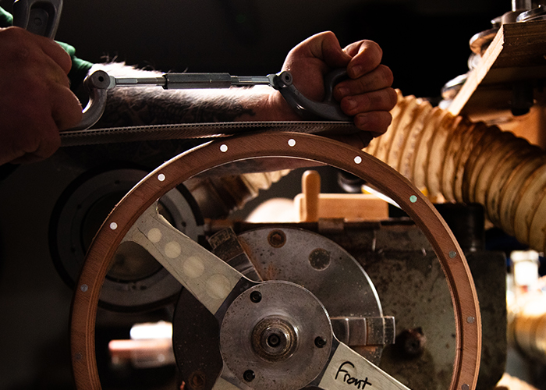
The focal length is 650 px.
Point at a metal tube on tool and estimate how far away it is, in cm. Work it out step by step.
Location: (196, 80)
Endpoints: (166, 81), (231, 80)
Size in the image = sqrt((231 - 166)**2 + (81 - 80)**2) = 65 px
Actual size ~ 5.7 cm
Depth = focal length * actual size / size in the image = 650 * 5.7 / 65 = 57.0 cm
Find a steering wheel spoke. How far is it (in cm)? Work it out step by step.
Location: (186, 260)
Endpoints: (137, 221), (232, 297)
Size in the image = sqrt((232 - 137)**2 + (297 - 221)**2) = 122 px
Actual size ~ 10.9 cm
Depth = focal length * actual size / size in the image = 650 * 10.9 / 122 = 58.1 cm
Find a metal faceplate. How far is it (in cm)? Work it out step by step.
Location: (129, 257)
Endpoints: (66, 189), (175, 295)
Size in the image = sqrt((175 - 66)**2 + (295 - 189)**2) = 152 px
Actual size ~ 17.6 cm
Depth = focal length * actual size / size in the image = 650 * 17.6 / 152 = 75.3 cm
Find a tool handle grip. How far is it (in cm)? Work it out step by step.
Location: (313, 105)
Endpoints: (275, 87), (352, 118)
Size in the image = sqrt((352 - 275)**2 + (118 - 87)**2) = 83 px
Actual size ~ 7.8 cm
Depth = focal length * actual size / size in the image = 650 * 7.8 / 83 = 61.1 cm
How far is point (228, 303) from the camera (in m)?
0.583
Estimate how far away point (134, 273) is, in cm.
71.6
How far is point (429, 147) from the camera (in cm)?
90.6
